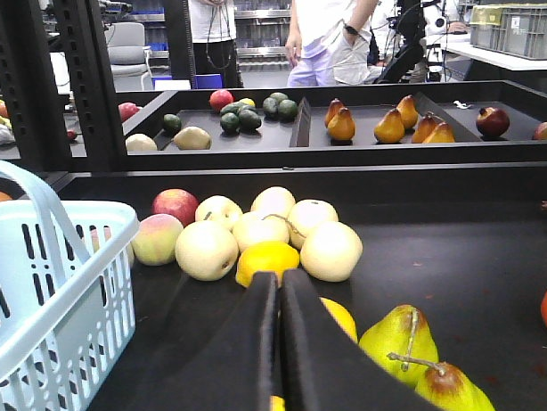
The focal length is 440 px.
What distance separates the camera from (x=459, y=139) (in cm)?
107.7

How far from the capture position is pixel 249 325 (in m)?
0.088

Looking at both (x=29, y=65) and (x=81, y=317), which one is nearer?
(x=81, y=317)

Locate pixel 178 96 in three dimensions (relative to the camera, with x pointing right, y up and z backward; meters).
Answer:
(-0.335, 0.384, -1.551)

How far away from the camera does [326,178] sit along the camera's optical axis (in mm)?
816

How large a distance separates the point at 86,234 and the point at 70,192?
34.1 centimetres

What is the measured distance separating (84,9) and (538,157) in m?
0.904

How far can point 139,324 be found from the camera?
55.2 centimetres

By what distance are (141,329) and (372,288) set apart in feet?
0.982

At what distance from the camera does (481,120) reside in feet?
3.760

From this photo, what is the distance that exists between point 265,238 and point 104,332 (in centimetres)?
25.0

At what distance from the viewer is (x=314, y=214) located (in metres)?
0.661

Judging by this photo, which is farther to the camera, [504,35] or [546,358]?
[504,35]

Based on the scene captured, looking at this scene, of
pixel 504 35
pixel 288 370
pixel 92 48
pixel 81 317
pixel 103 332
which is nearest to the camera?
pixel 288 370

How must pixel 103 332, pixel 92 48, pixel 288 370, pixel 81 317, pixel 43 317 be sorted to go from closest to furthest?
pixel 288 370 < pixel 43 317 < pixel 81 317 < pixel 103 332 < pixel 92 48

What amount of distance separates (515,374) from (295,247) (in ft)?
1.054

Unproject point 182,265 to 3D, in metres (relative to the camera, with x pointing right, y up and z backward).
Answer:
(-0.125, -0.081, -0.608)

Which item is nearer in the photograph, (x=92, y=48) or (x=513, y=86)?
(x=92, y=48)

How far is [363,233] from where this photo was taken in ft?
2.413

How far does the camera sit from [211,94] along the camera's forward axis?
152.2 centimetres

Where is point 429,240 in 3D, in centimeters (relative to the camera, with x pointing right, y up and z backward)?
(24.8, -5.5, -70.5)

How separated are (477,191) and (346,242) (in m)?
0.373

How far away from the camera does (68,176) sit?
2.734ft
